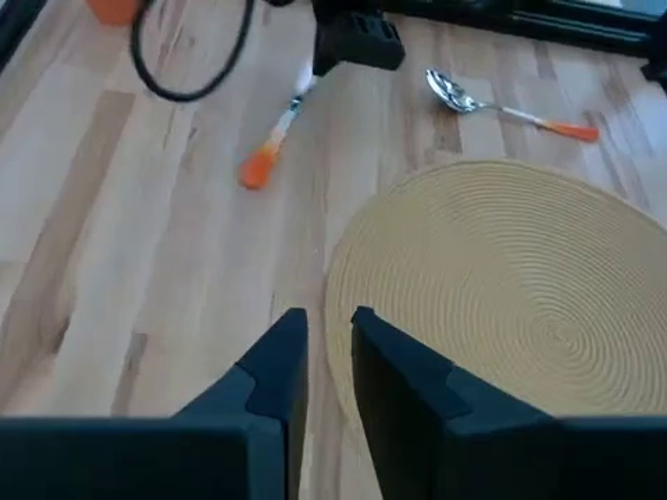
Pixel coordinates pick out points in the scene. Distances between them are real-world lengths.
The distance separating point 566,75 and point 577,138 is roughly 4.3 in.
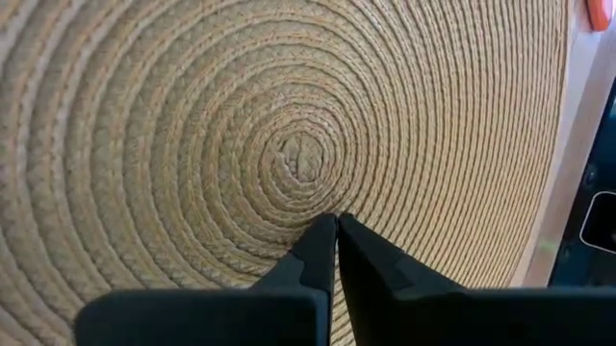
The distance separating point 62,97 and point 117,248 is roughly 1.4 in.
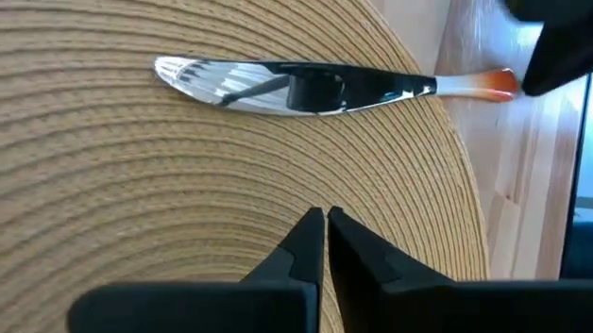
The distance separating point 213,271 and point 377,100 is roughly 3.8 in.
